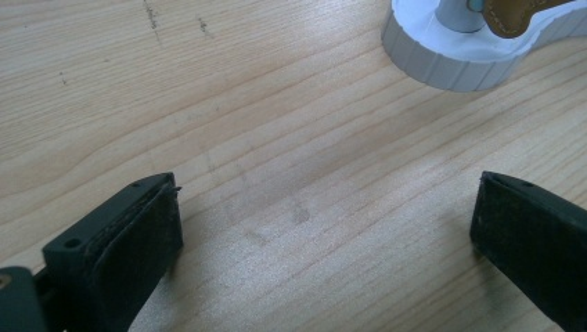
Could you estimate how far the spot at column 378, row 217 is from the camera? Reply in plain English. Answer: I'd say 9.9cm.
How far is it from the spot at column 539, row 172 over to the spot at column 378, row 217? Reply in plain English. Answer: I get 6.1cm.
How far is the spot at column 46, row 163 from where the picture was taken? Reply in plain English. Answer: The depth is 10.8cm.
Given the spot at column 298, row 220 and the spot at column 400, row 35, return the one closer to the camera. Reply in plain English. Answer: The closer one is the spot at column 298, row 220.
Compute the depth of the spot at column 362, row 166 in camera coordinates. Reply in plain English. Answer: Maybe 10.7cm.
Give me the range from the camera to the spot at column 24, row 103. Reply in plain English. Answer: I'd estimate 12.0cm.
Would you say the spot at column 539, row 172 lies more than 5cm from where the camera is? (yes/no) Answer: yes
distance the spot at column 298, row 220 and the spot at column 400, row 35
Reply in plain English. Answer: roughly 8.4cm
